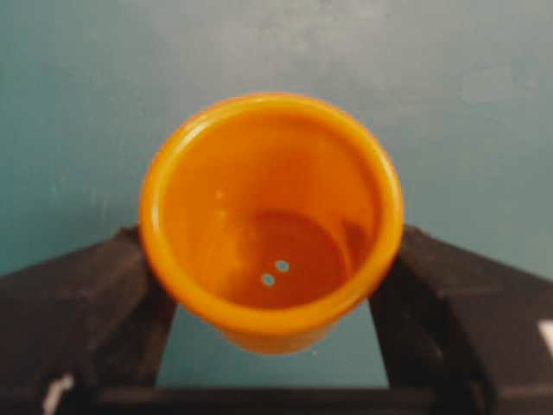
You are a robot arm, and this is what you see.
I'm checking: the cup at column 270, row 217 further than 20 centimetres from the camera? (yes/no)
no

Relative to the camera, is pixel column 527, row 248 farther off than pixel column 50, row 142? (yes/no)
no

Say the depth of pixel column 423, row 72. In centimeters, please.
26

